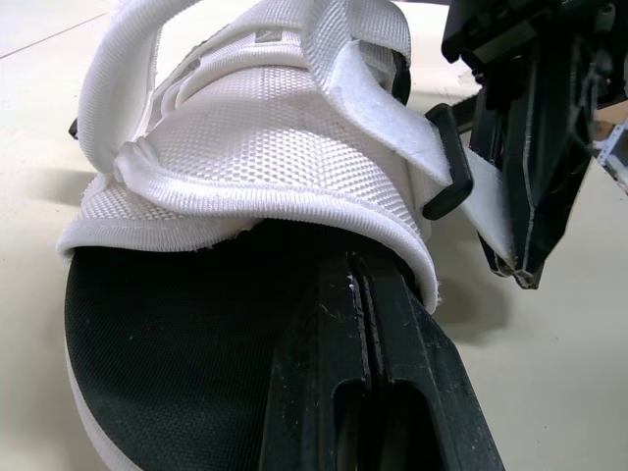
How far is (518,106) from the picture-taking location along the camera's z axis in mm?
108

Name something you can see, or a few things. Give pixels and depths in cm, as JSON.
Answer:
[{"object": "black footbed", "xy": [176, 334], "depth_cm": 8.9}]

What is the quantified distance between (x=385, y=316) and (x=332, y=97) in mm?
45

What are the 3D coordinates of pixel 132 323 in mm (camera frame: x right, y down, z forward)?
(-42, 20, 89)

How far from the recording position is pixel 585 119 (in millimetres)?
99

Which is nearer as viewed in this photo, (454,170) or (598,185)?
(454,170)

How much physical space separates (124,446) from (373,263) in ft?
0.195

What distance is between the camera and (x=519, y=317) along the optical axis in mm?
116

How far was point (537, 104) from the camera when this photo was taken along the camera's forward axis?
0.342 ft

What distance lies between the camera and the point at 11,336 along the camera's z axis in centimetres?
9.1

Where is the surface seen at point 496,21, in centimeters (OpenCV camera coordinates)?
(5.4, -6.5, 11.3)

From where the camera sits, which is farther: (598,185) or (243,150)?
(598,185)

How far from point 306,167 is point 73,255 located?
0.230 feet

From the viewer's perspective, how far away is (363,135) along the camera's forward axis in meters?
0.083

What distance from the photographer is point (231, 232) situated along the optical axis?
0.291 feet

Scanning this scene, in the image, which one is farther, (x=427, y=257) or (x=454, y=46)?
(x=454, y=46)

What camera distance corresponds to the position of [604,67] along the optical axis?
0.113 m

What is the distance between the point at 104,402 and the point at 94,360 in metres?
0.010
